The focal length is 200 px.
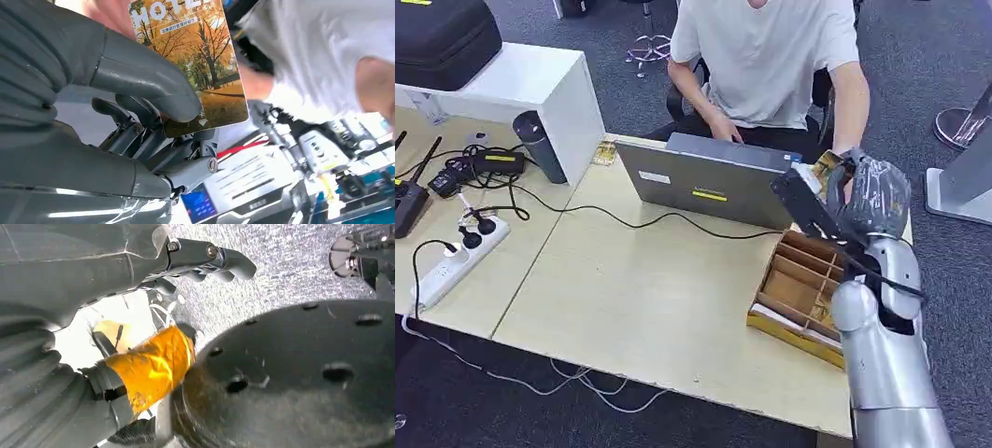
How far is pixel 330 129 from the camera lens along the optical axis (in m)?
1.628

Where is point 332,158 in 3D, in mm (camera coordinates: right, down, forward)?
(1064, 356, 1579)

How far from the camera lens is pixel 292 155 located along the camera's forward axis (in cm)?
180.7

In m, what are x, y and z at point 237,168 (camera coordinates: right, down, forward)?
(1.213, 1.658, 6.100)

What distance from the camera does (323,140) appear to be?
161.8cm

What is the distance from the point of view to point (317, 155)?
5.354 ft

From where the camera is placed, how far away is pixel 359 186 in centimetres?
161.9

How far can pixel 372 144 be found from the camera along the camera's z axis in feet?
4.928

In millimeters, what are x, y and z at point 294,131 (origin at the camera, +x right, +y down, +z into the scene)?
(854, 162, 1769)

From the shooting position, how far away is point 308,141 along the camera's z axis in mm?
1674

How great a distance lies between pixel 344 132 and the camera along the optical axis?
157.8 centimetres

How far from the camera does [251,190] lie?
5790mm
